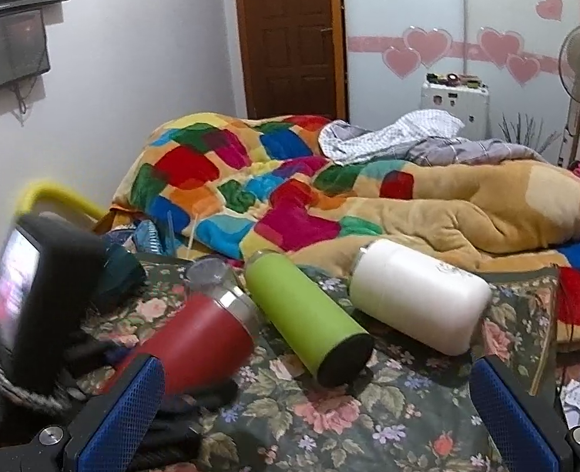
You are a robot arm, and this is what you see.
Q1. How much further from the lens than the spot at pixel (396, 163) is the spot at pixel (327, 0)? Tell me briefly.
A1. by 1.47 meters

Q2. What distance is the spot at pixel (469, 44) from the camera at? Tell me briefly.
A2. Looks like 1.71 meters.

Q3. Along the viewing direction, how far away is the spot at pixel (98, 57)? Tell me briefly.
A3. Maybe 1.48 meters.

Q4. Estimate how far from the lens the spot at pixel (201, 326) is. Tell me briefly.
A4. The camera is 0.22 meters from the spot at pixel (201, 326).

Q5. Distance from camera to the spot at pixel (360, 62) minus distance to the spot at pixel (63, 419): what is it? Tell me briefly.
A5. It's 1.90 meters deeper.

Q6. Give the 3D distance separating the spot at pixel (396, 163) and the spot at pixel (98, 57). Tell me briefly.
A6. Approximately 1.55 meters.

